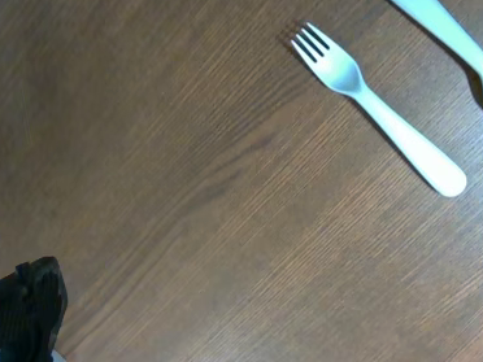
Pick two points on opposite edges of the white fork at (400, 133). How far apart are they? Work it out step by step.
Actual size ≈ 16.5 cm
Edges: (294, 27), (459, 192)
Apparent size = √((459 - 294)² + (192 - 27)²) = 233 px
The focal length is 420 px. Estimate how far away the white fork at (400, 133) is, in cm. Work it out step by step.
Distance from the camera = focal length × actual size / apparent size = 420 × 16.5 / 233 = 29.7 cm
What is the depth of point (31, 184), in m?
0.330
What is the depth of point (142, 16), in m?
0.302
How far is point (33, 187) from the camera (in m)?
0.330
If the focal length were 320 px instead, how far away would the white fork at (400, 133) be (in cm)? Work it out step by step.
Distance from the camera = focal length × actual size / apparent size = 320 × 16.5 / 233 = 22.7 cm
